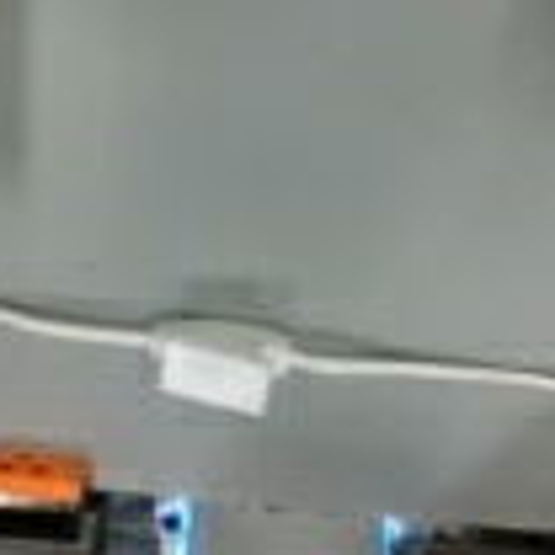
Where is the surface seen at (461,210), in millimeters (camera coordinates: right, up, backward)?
(70, 26, -307)

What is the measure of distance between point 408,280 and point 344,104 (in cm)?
8.3

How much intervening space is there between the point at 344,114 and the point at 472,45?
0.157 feet

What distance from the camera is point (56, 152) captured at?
0.975 feet

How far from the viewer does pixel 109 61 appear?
0.28m

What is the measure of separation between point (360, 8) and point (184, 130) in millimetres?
74

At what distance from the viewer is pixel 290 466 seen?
1.342 ft

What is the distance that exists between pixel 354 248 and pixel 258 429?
119 millimetres

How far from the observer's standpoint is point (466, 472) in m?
0.41

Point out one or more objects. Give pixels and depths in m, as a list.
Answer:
- small inline block (216,370): 0.332 m

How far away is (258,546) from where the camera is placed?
548mm

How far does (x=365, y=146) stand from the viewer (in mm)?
291

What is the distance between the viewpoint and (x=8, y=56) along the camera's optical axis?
0.28m

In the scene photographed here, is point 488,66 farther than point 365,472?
No

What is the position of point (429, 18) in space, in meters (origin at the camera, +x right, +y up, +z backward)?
(0.049, 0.083, -0.263)

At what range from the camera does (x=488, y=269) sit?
0.32 m
